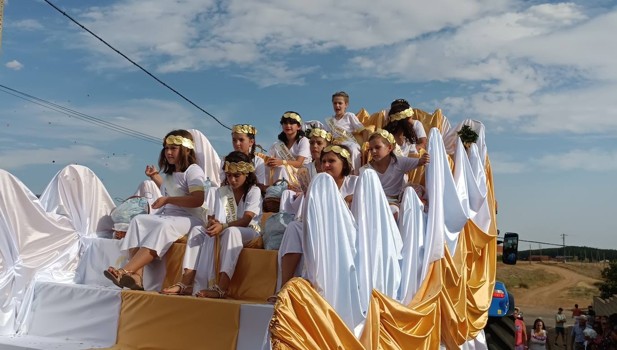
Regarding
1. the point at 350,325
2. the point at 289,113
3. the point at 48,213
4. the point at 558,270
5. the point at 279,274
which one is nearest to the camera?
the point at 350,325

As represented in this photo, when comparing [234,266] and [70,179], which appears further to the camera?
[70,179]

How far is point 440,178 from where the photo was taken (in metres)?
4.98

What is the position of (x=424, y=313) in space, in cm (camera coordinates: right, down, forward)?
(83, 100, 423)

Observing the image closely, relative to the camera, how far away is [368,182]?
3.97m

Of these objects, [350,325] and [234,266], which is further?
[234,266]

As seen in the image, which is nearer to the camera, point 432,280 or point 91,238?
point 432,280

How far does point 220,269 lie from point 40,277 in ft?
5.87

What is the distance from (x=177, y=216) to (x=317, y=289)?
1883 mm

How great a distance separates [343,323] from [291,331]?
15.6 inches

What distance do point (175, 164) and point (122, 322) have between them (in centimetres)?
154

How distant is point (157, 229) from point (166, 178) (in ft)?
2.33

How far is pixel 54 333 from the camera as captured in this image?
473 cm

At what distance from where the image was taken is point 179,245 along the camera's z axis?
478 cm

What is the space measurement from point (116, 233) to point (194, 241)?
1.36m

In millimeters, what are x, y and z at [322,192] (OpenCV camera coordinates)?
(83, 106, 3584)

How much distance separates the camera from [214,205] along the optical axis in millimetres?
5035

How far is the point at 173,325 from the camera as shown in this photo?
4070 mm

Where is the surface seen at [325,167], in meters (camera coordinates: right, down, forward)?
(0.14, -0.06, 4.72)

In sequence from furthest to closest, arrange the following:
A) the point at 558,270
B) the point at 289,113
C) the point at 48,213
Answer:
the point at 558,270 > the point at 289,113 > the point at 48,213

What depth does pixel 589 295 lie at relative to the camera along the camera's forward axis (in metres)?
37.9

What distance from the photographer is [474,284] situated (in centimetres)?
561

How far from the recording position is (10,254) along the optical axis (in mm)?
4902
